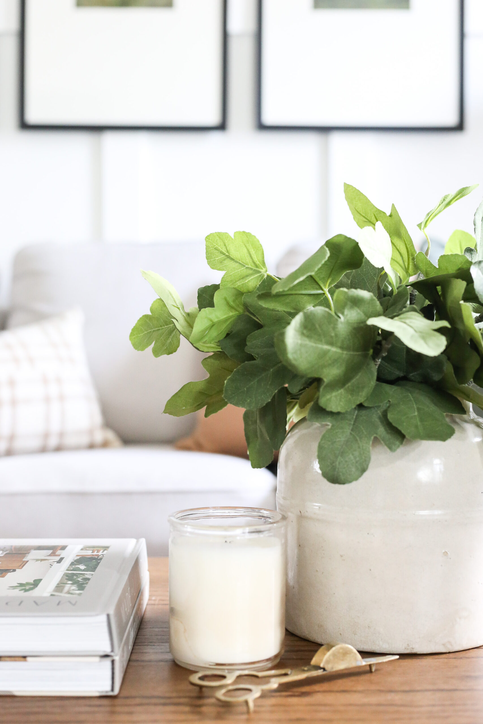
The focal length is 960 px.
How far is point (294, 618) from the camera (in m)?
0.710
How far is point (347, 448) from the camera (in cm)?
61.8
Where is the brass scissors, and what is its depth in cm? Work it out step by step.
Location: (285, 675)
Edge pixels: (190, 683), (397, 657)
Size in pixels = √((397 − 190)² + (683 − 657)²) = 209 px
Actual size ≈ 13.9 cm
Depth = focal length × actual size ÷ size in pixels = 960 × 13.9 ÷ 209 = 63.8 cm
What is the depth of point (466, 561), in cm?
67.0
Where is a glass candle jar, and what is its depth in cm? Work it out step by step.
Location: (227, 587)
Edge pixels: (225, 670), (228, 507)
Size in pixels = √((228 − 225)² + (670 − 507)²) = 163 px
Actual size ≈ 10.9 cm
Depth = focal length × actual size ÷ size in pixels = 960 × 10.9 ÷ 163 = 64.2 cm
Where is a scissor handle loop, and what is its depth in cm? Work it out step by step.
Location: (217, 682)
Edge pixels: (188, 680), (239, 675)
Size in pixels = √((239 − 188)² + (680 − 675)²) = 51 px
Actual size ≈ 3.3 cm
Depth = focal length × actual size ÷ size in pixels = 960 × 3.3 ÷ 51 = 62.1 cm
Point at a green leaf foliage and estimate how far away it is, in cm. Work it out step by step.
Location: (334, 348)
Edge pixels: (332, 410), (337, 290)
Size in pixels = √((337 − 332)² + (410 − 290)²) = 120 px
Actual size ≈ 7.8 cm
Depth = focal length × actual size ÷ size in pixels = 960 × 7.8 ÷ 120 = 62.4 cm
